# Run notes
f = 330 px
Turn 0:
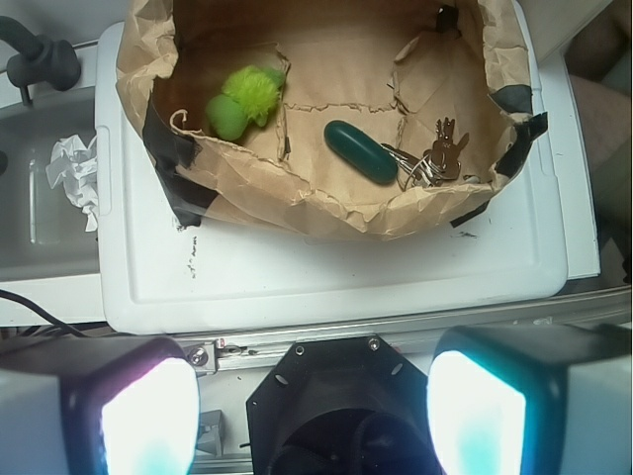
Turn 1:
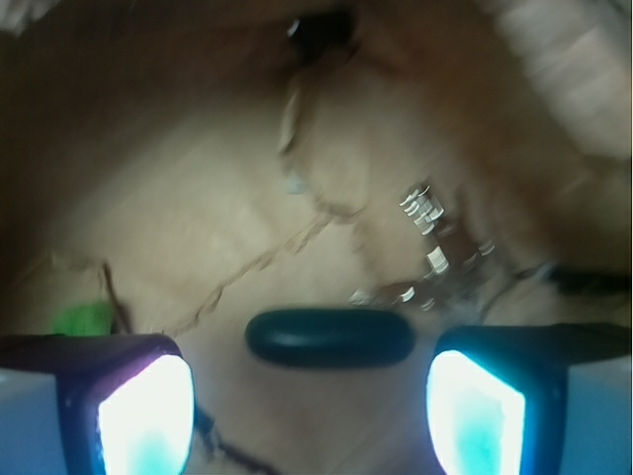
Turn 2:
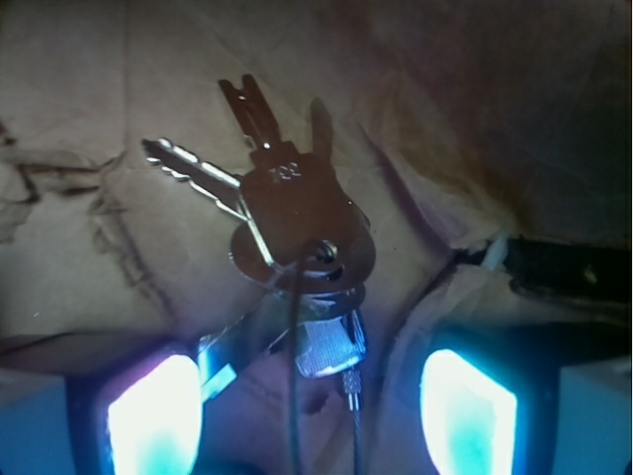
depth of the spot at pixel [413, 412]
3.2 inches.
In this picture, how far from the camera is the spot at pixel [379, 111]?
3.2 inches.
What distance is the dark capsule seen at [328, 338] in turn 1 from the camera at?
5.2 inches.
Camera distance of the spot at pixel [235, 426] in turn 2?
2.7 inches.
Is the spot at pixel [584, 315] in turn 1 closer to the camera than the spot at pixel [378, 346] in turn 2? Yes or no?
No.
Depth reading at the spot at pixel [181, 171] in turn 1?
6.0 inches.
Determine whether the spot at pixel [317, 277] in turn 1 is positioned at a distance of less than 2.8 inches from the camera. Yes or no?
No.
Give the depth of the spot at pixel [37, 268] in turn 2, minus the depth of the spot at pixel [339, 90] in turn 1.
-4.1 inches.
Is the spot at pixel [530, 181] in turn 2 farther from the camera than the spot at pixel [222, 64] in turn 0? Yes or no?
No.
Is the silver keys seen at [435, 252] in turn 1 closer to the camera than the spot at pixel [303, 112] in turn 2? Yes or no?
No.
